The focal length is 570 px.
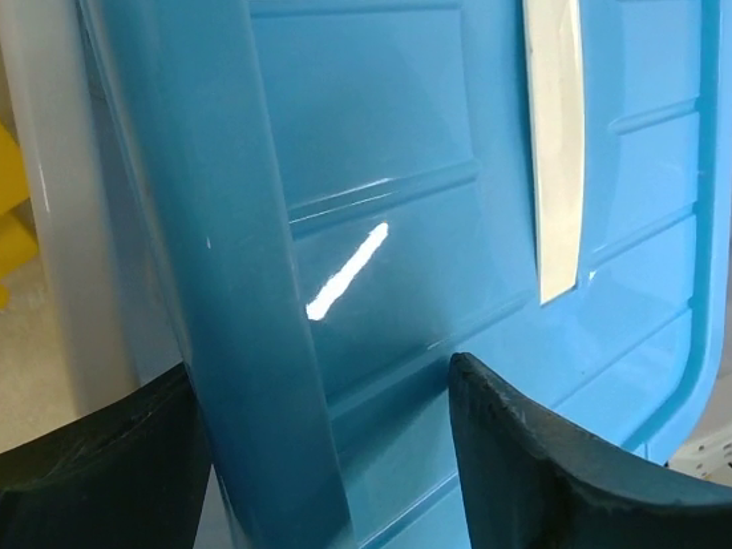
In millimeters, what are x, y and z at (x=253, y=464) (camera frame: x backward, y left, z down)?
(-107, 21, 35)

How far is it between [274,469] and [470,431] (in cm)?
4.1

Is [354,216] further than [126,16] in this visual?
Yes

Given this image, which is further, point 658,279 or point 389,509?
point 658,279

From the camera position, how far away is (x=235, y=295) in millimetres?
99

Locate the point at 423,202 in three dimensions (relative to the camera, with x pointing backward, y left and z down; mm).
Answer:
(-139, -14, -17)

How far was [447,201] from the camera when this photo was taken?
0.144 metres

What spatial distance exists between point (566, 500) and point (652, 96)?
0.170m

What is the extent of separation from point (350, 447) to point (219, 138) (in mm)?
77

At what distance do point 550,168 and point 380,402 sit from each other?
0.082 meters

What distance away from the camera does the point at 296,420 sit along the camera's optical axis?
111 millimetres

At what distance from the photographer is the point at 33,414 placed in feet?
0.884

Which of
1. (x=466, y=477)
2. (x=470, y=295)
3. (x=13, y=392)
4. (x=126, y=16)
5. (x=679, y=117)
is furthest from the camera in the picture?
(x=13, y=392)

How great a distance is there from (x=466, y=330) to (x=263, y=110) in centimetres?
8.4

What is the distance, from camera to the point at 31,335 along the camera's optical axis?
26.5cm

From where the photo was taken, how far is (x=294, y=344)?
0.108 metres

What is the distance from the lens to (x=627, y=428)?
0.218 m

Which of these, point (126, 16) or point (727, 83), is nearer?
point (126, 16)

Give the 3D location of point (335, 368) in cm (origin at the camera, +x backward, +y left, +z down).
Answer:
(-12.9, 0.7, 2.1)

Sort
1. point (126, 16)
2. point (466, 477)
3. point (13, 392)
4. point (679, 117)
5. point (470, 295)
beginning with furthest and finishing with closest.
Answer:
point (13, 392) → point (679, 117) → point (470, 295) → point (466, 477) → point (126, 16)

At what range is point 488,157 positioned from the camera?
151 millimetres

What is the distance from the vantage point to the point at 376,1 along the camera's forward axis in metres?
0.123
